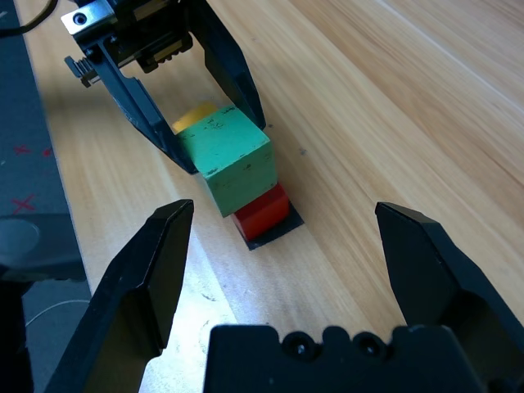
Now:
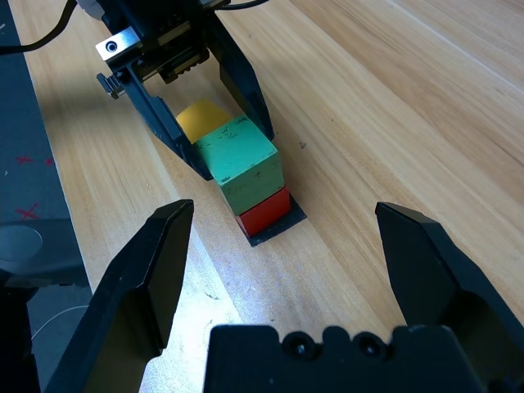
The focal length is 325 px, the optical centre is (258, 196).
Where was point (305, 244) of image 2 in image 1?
[302, 250]
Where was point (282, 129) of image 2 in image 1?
[281, 135]
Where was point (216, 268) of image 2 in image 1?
[214, 270]
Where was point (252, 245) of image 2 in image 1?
[250, 248]
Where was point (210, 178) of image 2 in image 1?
moved
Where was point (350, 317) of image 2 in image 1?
[342, 322]
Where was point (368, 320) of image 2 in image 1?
[360, 326]
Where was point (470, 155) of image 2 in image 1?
[465, 169]
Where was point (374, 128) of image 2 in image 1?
[373, 138]
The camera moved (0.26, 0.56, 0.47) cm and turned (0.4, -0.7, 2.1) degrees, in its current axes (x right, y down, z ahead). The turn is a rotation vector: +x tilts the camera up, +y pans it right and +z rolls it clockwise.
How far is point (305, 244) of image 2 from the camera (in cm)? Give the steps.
Same point in image 1: (302, 250)
Lens distortion: small
Corrected for the turn = (302, 250) rotated by (-0.4, 0.7, -2.1) degrees = (308, 251)
Shift in y = 251 - 244 = 7 px, too small to triangulate
Estimated depth ≈ 24.8 cm
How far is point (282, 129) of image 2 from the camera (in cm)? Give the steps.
Same point in image 1: (281, 135)
Lens distortion: small
Corrected for the turn = (281, 135) rotated by (-0.4, 0.7, -2.1) degrees = (283, 136)
Shift in y = 136 - 129 = 7 px, too small to triangulate
Estimated depth ≈ 30.5 cm
